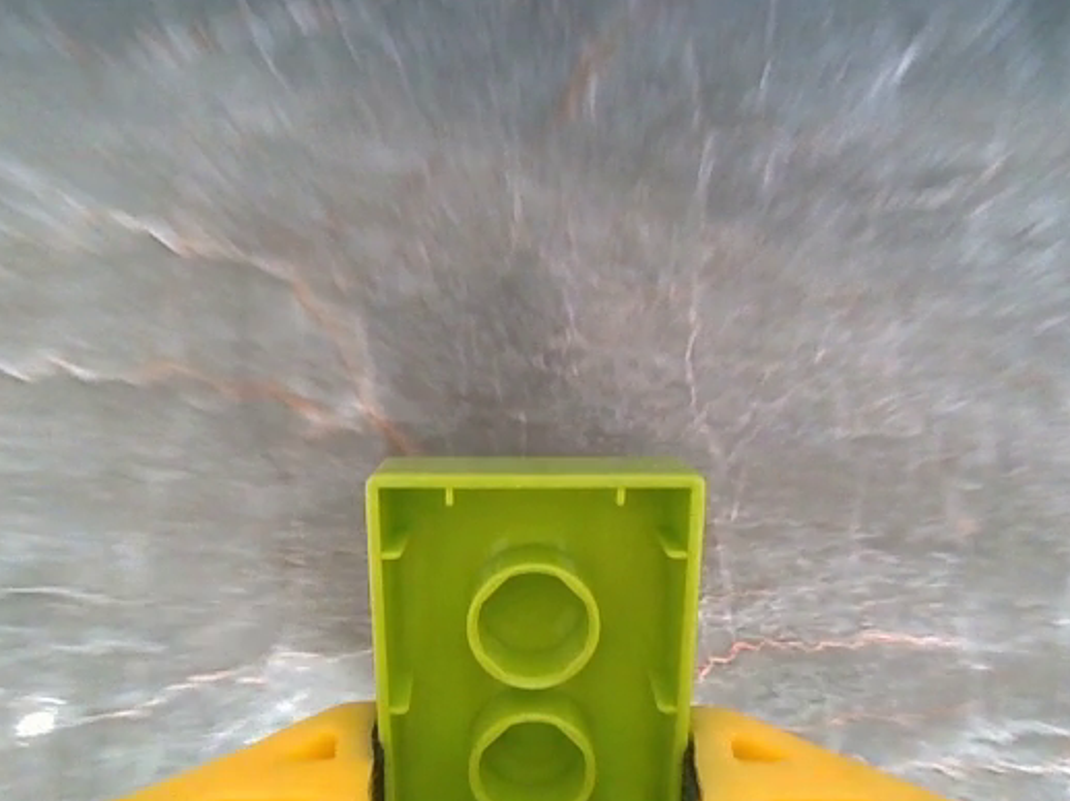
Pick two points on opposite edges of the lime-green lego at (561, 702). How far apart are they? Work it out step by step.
True span ≈ 3.1 cm
Edge pixels: (379, 702), (688, 702)
Span in pixels = 688 - 379 = 309 px
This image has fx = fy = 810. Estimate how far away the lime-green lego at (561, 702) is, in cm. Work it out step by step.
Depth = focal length × true span / span in pixels = 810 × 3.1 / 309 = 8.1 cm
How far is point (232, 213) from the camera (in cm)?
11.1
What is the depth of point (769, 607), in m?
0.12
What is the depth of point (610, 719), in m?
0.09
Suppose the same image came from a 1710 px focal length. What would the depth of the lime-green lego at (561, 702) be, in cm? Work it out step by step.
Depth = focal length × true span / span in pixels = 1710 × 3.1 / 309 = 17.2 cm
